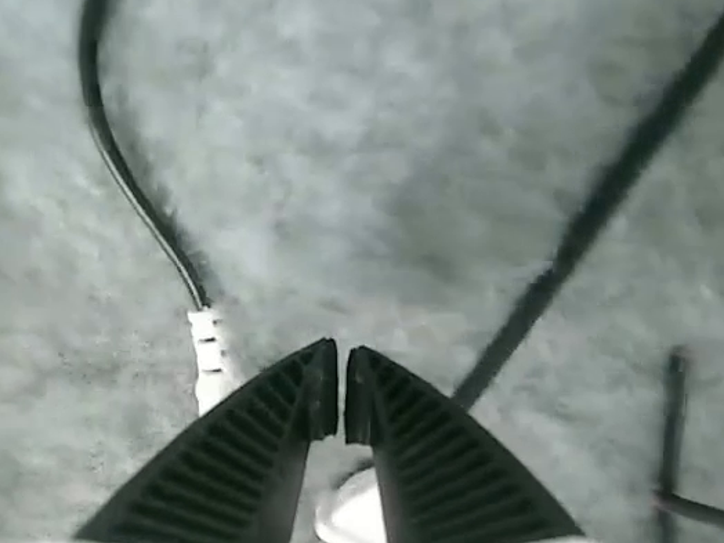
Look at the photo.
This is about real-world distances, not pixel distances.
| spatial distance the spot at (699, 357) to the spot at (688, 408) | 15 mm |
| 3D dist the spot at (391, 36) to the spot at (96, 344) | 102 mm |
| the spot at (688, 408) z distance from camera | 158 mm |
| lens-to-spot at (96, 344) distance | 156 mm |
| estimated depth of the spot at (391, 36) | 127 mm |
